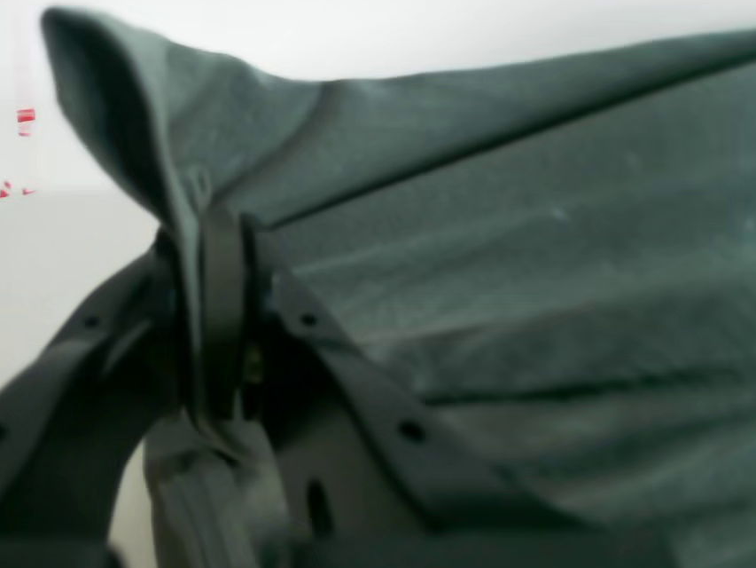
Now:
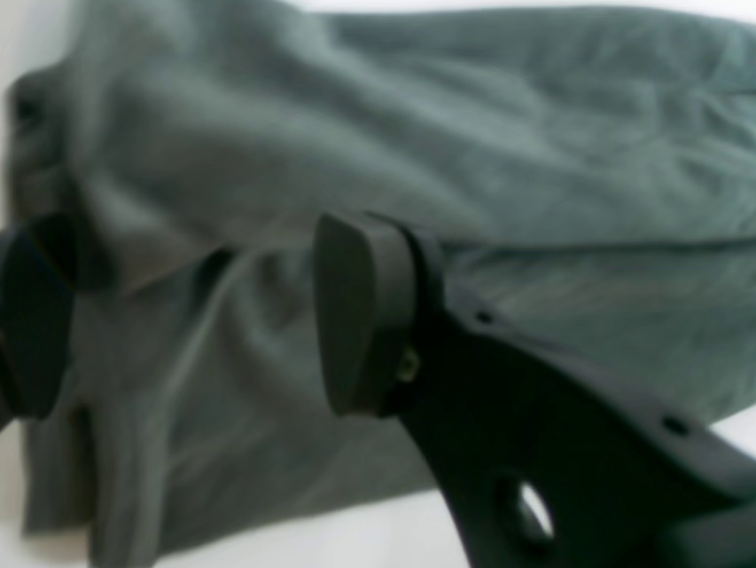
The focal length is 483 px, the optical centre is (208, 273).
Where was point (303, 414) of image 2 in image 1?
out of view
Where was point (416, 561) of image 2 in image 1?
out of view
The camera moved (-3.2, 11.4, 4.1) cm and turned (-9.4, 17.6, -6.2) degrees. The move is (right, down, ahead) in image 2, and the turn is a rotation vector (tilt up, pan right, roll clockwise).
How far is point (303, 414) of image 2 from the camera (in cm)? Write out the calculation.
Match in image 1: out of view, so can't triangulate
Depth by eye ≈ 14.9 cm
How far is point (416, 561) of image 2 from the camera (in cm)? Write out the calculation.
Match in image 1: out of view, so can't triangulate
Depth by eye ≈ 18.1 cm
